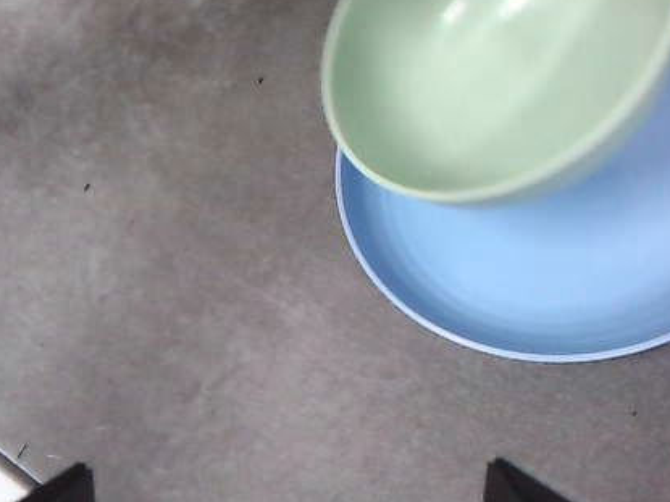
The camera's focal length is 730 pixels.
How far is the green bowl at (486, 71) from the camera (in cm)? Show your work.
Actual span ≈ 13.8 cm
Edges: (323, 64), (667, 64)
Apparent span = 667 - 323 = 344 px
Depth = focal length × actual span / apparent span = 730 × 13.8 / 344 = 29.3 cm
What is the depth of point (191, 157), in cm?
41.9
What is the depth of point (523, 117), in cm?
31.2
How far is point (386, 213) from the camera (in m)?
0.365
